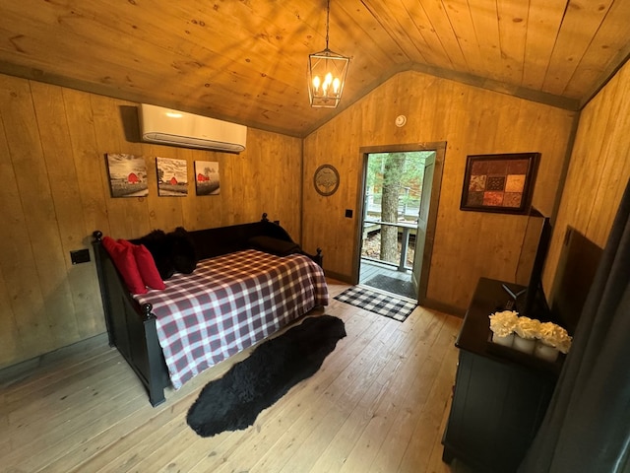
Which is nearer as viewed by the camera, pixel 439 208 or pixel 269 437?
pixel 269 437

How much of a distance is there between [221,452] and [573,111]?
3.59 meters

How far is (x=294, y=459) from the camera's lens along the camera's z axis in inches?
57.5

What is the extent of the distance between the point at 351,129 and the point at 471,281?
93.6 inches

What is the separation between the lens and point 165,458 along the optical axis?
1.44 metres

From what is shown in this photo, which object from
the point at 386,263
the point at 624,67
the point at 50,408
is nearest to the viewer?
the point at 624,67

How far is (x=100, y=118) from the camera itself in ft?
6.95

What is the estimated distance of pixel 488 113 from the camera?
254cm

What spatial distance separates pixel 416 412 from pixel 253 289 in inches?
60.9

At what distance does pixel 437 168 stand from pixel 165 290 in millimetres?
2933

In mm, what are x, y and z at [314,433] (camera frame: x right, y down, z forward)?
(-3, 1232, 1618)

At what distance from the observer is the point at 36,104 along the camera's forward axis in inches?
72.2

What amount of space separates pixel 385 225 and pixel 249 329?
338 centimetres

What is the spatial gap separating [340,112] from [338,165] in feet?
2.25

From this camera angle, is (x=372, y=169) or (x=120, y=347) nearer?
(x=120, y=347)

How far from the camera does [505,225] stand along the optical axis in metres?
2.61

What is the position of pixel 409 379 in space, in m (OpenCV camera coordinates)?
(0.76, 1.15, 2.07)

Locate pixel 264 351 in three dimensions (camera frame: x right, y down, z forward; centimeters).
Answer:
(-45, 101, 227)

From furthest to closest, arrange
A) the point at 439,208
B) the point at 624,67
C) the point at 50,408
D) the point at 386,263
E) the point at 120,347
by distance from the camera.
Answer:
the point at 386,263
the point at 439,208
the point at 120,347
the point at 50,408
the point at 624,67

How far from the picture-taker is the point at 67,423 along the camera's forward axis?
63.7 inches

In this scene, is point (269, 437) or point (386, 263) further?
point (386, 263)

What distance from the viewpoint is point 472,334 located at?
4.56 ft

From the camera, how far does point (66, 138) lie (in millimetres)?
1981
